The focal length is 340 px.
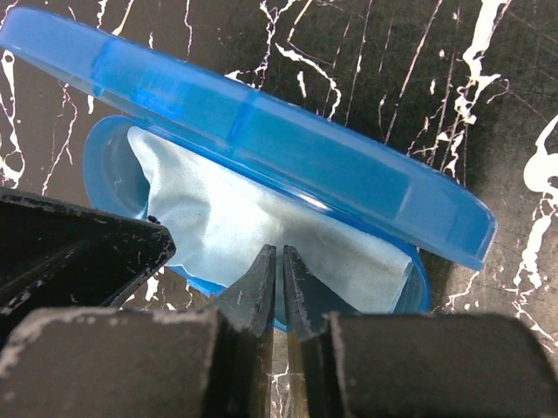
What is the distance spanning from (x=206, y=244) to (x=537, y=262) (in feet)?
0.43

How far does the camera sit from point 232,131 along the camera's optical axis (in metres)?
0.08

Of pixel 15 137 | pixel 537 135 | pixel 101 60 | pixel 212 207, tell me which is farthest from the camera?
pixel 15 137

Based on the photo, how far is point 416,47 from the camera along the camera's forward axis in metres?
0.13

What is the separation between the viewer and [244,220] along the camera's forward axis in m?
0.15

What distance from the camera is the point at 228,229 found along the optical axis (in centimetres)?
15.4

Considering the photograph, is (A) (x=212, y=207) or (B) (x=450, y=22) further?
(A) (x=212, y=207)

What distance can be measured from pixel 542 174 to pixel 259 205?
0.11 m

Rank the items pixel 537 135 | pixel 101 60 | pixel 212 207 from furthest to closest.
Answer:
pixel 212 207 > pixel 537 135 > pixel 101 60

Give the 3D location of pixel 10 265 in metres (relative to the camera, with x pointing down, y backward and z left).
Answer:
(0.014, -0.088, 0.071)

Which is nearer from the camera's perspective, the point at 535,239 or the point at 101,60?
the point at 101,60

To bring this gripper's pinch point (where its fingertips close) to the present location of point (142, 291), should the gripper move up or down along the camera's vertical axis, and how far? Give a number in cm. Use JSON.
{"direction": "down", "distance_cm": 2.4}

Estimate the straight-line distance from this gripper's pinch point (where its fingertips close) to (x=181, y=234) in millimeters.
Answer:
46

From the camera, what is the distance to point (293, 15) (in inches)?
5.69

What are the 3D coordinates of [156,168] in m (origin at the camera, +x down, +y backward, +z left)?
(-0.020, -0.157, 0.058)

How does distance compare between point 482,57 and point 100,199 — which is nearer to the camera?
point 482,57

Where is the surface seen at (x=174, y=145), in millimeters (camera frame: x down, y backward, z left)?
(-30, -154, 49)

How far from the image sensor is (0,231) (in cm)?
8.5

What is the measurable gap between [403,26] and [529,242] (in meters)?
0.09

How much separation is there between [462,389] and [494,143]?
0.12 metres

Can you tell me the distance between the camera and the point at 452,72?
0.414 ft

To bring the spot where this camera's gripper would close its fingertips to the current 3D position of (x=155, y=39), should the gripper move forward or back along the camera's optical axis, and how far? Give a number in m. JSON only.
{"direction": "forward", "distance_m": 0.020}

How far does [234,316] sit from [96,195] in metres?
0.13

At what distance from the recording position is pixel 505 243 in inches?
4.94

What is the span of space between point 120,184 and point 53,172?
2.59 inches

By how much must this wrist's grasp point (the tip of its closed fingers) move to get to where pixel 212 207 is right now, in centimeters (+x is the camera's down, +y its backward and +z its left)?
(-2.2, -0.7, 3.0)

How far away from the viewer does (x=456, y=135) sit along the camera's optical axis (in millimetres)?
128
